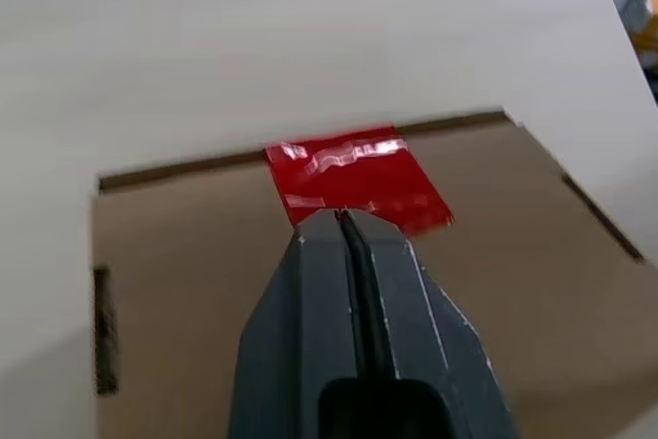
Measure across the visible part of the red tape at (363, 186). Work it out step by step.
Actual size ~ 4.1 cm
Endpoints: (282, 200), (426, 177)
Size in the image = sqrt((426 - 282)**2 + (200 - 177)**2) = 146 px
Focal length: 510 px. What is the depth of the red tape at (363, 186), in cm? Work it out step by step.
Depth = focal length * actual size / size in the image = 510 * 4.1 / 146 = 14.3 cm
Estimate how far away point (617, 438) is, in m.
0.15
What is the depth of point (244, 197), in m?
0.14
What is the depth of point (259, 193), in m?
0.14
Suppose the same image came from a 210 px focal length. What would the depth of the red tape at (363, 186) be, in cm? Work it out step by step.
Depth = focal length * actual size / size in the image = 210 * 4.1 / 146 = 5.9 cm
